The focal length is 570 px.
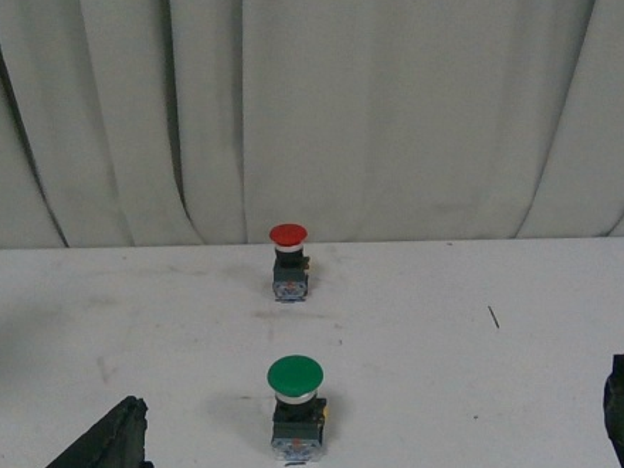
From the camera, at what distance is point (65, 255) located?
0.702m

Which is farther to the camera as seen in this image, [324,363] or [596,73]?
[596,73]

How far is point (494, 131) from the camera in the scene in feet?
2.052

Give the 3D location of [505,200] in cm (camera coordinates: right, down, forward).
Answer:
(23.1, -3.9, 67.8)

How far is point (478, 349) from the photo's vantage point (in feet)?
1.705

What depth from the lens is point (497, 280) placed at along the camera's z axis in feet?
2.059

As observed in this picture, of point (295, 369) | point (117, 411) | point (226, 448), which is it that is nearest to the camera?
point (117, 411)

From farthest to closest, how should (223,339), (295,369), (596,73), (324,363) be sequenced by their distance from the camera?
(596,73) > (223,339) > (324,363) > (295,369)

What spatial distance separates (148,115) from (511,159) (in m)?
0.405

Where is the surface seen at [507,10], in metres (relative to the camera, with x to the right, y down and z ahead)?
(0.188, -0.215, 0.558)

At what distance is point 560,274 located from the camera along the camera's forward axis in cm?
63.4

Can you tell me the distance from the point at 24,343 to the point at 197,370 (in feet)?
0.606

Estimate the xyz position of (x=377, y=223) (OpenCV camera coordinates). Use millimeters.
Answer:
(80, -12, 693)

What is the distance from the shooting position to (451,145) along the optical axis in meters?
0.634

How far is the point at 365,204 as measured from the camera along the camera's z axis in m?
0.677

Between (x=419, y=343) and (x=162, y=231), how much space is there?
349 mm

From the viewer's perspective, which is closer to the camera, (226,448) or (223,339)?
(226,448)

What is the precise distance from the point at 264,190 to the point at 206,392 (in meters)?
0.265

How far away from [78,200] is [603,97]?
23.58 inches

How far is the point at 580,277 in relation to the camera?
627 millimetres

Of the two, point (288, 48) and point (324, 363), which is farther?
point (288, 48)

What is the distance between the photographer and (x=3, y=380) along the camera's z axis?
49.7 cm
